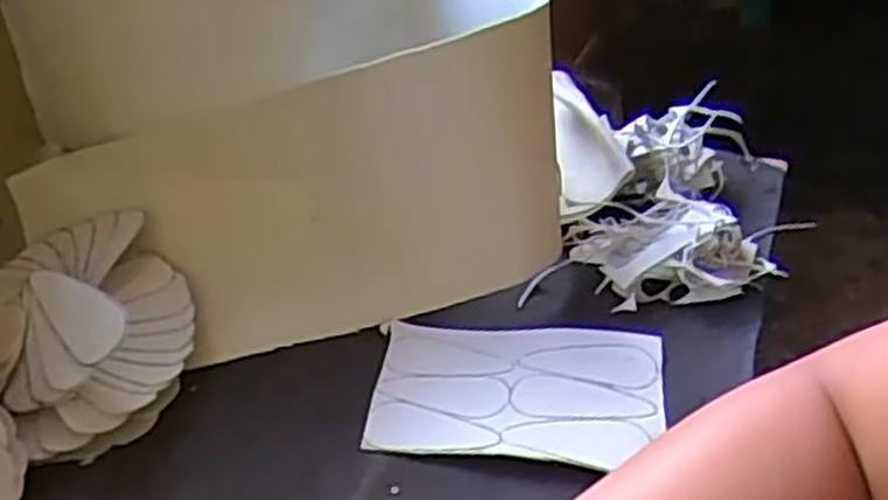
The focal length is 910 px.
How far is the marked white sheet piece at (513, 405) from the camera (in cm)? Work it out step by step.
Endpoints: (372, 392), (666, 418)
Actual size: about 15.5 cm
Size in pixels = sqrt((666 - 372)^2 + (418 - 392)^2) = 295 px
Distance from the camera = focal length * actual size / size in pixels = 910 * 15.5 / 295 = 47.8 cm
